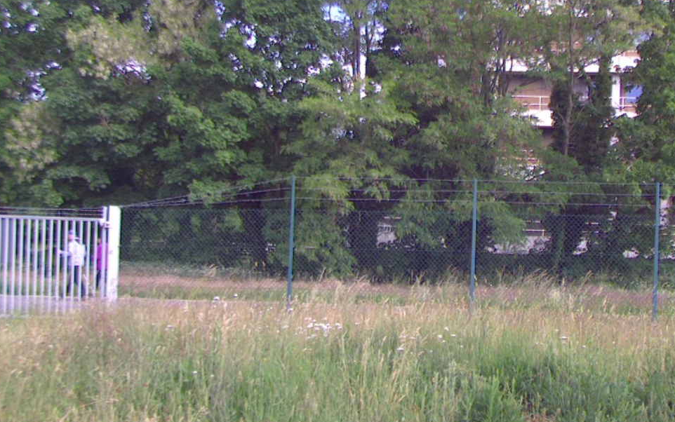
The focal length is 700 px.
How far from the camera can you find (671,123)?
2100cm

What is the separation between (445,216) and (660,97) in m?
6.98

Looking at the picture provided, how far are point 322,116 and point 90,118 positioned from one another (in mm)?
8436

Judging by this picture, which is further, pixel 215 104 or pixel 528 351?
pixel 215 104

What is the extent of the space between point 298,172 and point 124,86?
8076mm

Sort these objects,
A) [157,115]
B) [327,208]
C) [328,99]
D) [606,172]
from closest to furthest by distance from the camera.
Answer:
[606,172] < [328,99] < [327,208] < [157,115]

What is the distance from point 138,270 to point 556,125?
52.7 feet

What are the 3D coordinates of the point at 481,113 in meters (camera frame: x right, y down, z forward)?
(4.16, -2.68, 19.73)

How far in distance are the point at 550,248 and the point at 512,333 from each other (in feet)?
64.3

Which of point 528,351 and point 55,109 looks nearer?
point 528,351

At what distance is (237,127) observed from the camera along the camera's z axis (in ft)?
71.3

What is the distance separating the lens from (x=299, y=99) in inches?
856

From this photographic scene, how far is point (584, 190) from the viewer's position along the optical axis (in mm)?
21976

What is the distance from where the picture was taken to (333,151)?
82.9 ft

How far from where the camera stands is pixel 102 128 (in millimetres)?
22815

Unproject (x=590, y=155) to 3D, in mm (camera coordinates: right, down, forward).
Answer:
(9302, -1981, 24844)

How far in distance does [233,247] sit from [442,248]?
28.8 ft

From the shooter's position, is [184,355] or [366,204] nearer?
[184,355]

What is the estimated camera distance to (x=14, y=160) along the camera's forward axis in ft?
77.2

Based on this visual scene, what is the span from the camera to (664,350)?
6.62m

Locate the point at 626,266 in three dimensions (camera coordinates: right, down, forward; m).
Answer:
(9.88, 1.83, 22.83)

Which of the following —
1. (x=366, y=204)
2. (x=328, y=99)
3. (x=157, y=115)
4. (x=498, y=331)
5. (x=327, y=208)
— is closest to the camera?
(x=498, y=331)

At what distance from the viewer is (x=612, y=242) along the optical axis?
23655 millimetres
